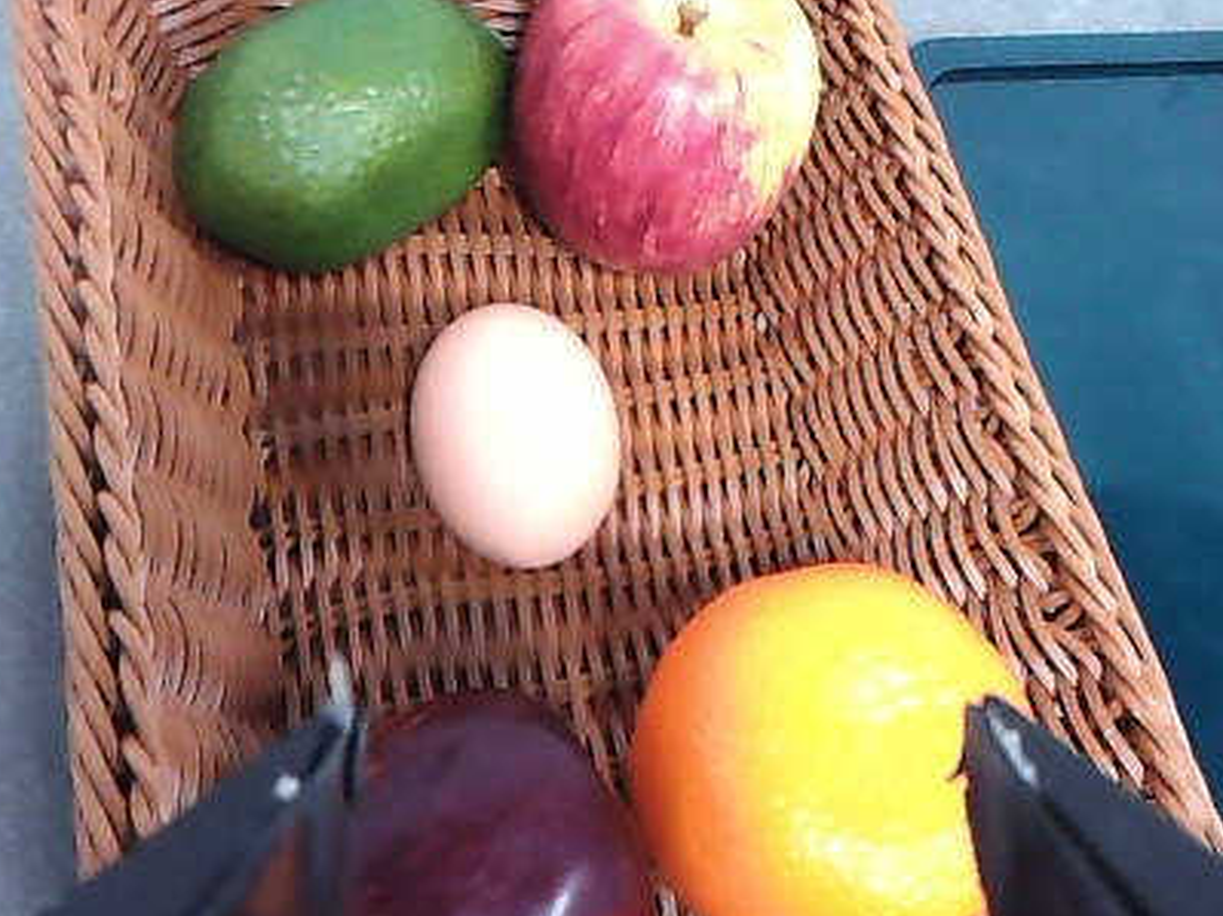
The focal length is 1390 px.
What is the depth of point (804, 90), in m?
0.31
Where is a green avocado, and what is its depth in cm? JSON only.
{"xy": [347, 117], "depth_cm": 29.1}
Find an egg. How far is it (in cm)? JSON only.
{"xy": [519, 439], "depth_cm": 28.2}
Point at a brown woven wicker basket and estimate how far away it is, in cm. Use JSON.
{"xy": [832, 396], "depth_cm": 33.8}
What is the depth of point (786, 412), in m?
0.35
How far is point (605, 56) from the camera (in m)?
0.30
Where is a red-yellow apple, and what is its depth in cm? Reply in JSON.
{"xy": [669, 71], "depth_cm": 29.7}
